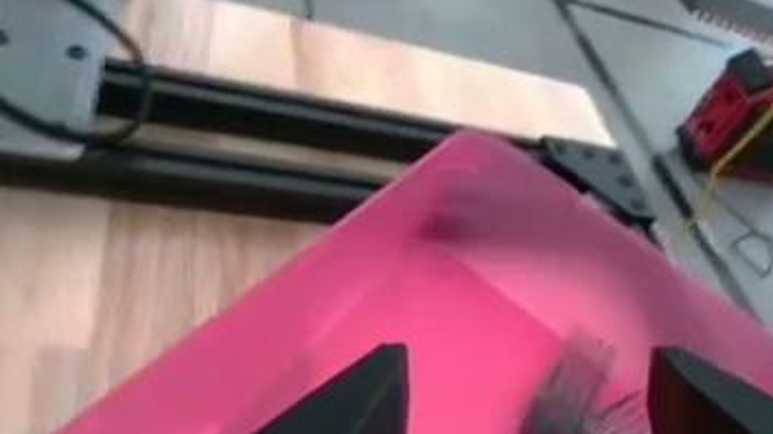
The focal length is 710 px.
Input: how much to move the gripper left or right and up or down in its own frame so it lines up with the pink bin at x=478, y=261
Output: left by 0.4cm and down by 7.1cm
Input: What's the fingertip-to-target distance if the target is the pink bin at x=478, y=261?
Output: 24.4cm
